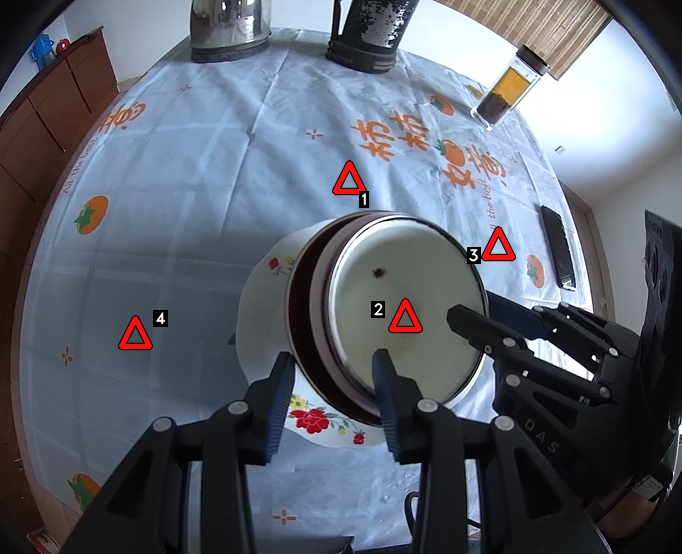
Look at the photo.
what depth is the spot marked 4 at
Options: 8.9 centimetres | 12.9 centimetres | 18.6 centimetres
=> 18.6 centimetres
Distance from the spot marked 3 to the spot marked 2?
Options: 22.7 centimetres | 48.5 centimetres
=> 22.7 centimetres
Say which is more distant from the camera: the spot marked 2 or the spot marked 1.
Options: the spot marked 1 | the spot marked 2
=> the spot marked 1
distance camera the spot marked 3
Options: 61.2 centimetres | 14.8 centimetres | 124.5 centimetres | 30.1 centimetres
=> 30.1 centimetres
